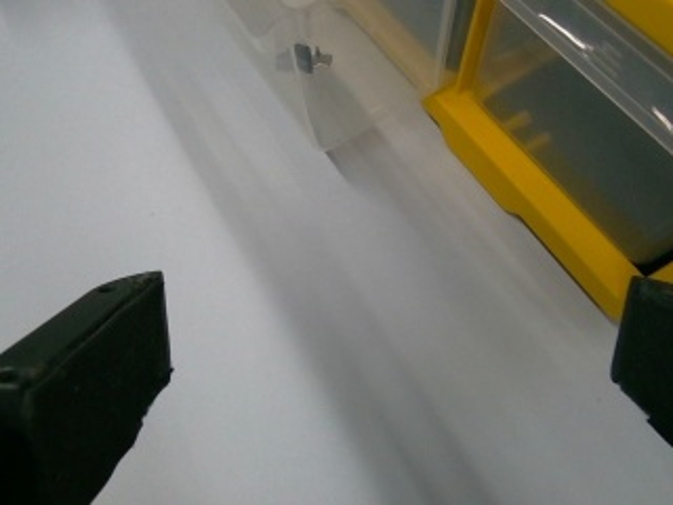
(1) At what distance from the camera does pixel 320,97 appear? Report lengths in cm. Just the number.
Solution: 26.0
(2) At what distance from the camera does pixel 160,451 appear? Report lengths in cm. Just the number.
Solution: 19.2
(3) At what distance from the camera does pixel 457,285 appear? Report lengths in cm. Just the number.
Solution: 21.2
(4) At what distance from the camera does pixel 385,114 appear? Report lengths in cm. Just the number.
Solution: 25.4
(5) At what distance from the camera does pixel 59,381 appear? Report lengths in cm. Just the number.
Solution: 6.0
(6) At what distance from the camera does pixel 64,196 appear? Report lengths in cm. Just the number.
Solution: 24.5
